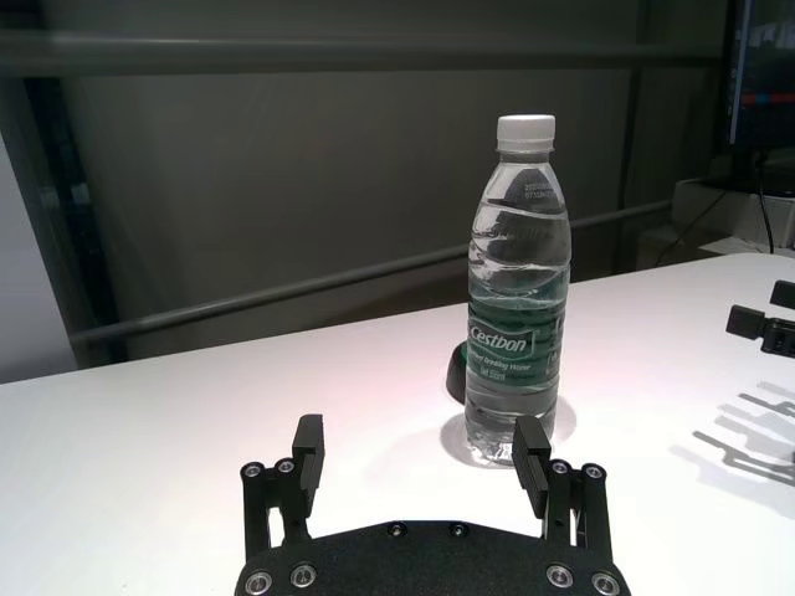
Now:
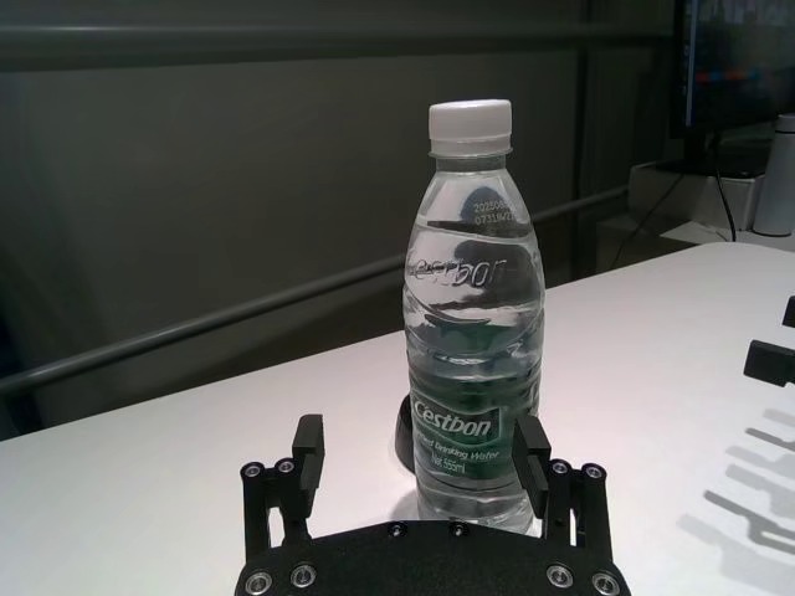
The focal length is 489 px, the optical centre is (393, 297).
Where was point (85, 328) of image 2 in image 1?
[172, 291]
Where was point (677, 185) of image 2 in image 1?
[720, 201]
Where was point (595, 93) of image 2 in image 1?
[646, 109]
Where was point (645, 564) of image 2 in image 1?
[637, 470]
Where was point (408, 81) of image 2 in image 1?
[468, 90]
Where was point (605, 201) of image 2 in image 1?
[648, 213]
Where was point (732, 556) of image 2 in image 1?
[706, 471]
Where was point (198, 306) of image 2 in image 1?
[267, 280]
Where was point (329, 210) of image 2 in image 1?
[388, 203]
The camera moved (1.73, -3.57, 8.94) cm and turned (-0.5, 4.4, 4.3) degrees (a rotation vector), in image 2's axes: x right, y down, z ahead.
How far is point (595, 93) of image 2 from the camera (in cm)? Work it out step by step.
In image 1: (646, 109)
Lens distortion: small
With the camera's turn undone = (646, 109) rotated by (0.5, -4.4, -4.3) degrees = (587, 94)
Parallax in x = 587 - 595 = -8 px, too small to triangulate
Depth by eye ≈ 116.8 cm
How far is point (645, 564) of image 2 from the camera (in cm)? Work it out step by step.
In image 1: (637, 470)
Lens distortion: small
With the camera's turn undone = (637, 470) rotated by (0.5, -4.4, -4.3) degrees = (603, 443)
Parallax in y = 443 - 564 = -121 px
Pixels from centre = 443 - 297 = 146 px
Depth = (focal length · move down - pixels from centre · move ahead) / parallax = (489 · (-3.57) - 146 · 8.94) / (-121) = (-1745.73 - 1305.24) / (-121) = -3050.97 / (-121) = 25.2 cm
